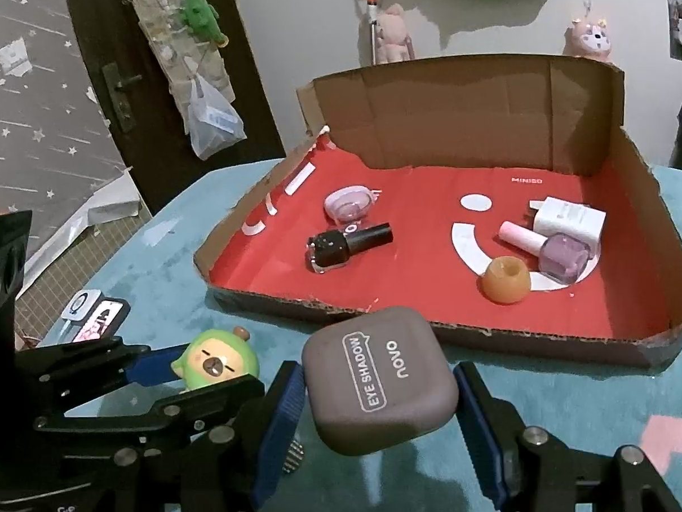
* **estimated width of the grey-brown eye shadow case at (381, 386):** 4.8 cm.
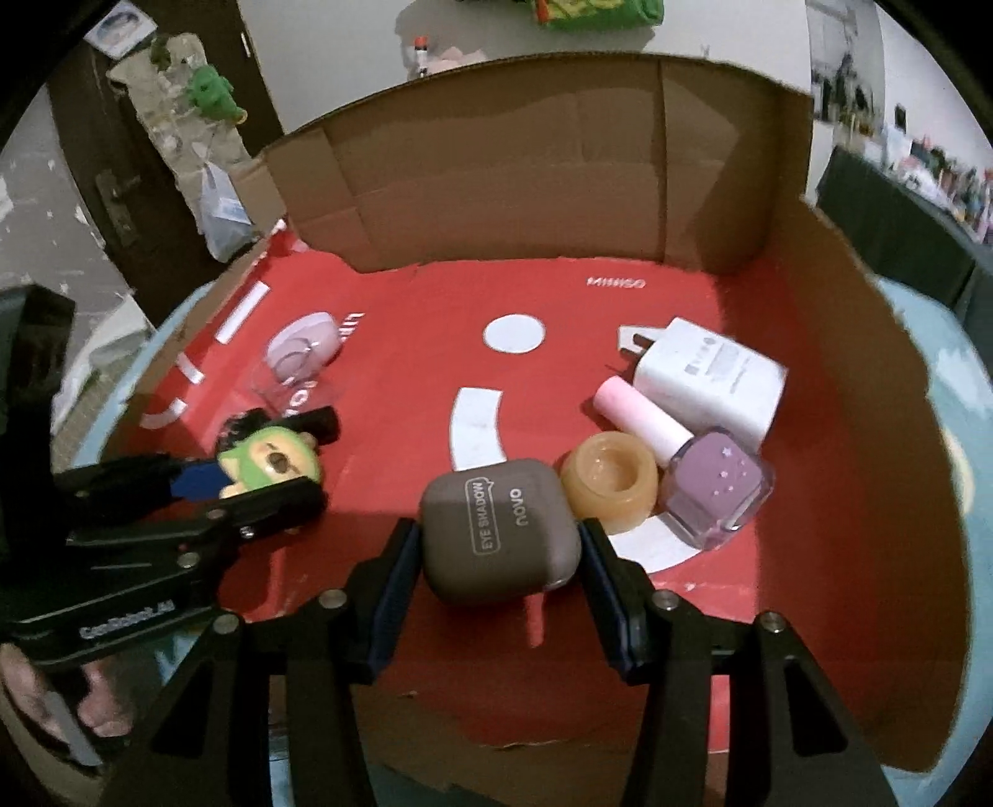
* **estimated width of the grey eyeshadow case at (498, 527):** 4.8 cm.
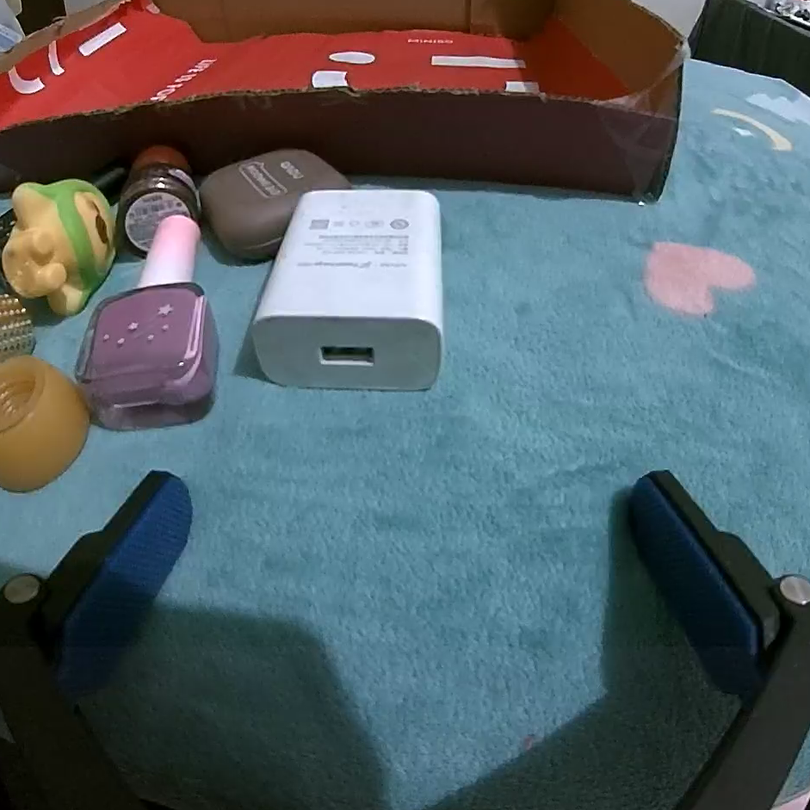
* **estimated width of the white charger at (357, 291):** 4.4 cm.
